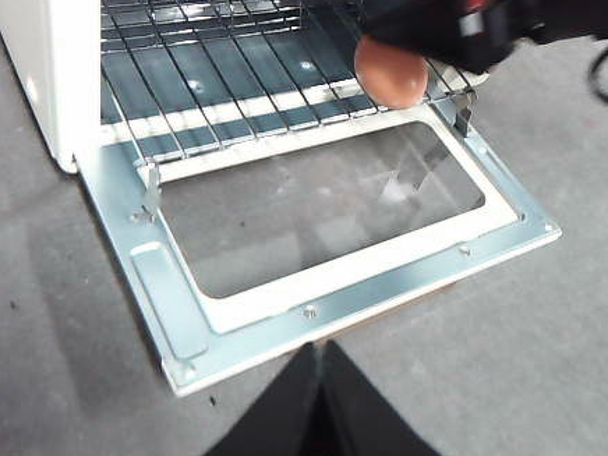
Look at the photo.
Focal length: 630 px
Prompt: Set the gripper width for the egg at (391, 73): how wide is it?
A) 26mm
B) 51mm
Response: B

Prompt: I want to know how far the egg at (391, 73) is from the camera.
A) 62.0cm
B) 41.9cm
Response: B

